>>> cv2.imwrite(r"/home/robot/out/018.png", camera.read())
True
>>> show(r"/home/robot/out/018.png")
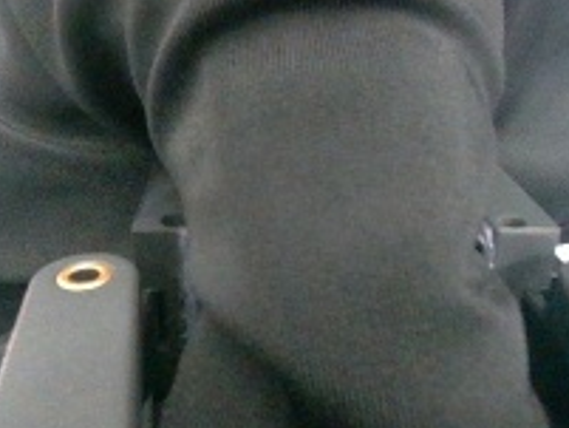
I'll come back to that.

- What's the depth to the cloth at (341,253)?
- roughly 6.9 centimetres
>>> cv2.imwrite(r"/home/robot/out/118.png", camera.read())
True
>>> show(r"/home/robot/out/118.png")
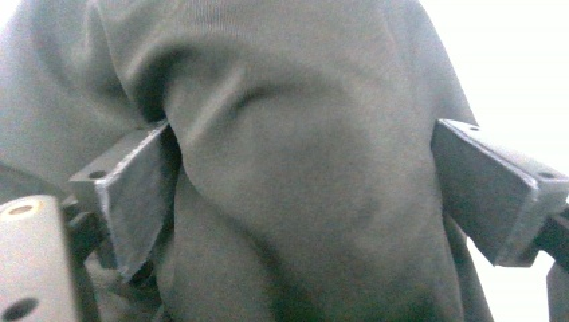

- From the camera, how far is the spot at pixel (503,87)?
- roughly 16.3 centimetres
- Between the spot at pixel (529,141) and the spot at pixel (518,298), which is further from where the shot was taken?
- the spot at pixel (529,141)
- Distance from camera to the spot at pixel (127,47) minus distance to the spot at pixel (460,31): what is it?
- roughly -11.1 centimetres
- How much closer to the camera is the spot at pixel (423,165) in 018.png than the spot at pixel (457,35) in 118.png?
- 10.1 centimetres
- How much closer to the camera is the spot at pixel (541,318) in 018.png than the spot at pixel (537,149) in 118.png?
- 6.6 centimetres
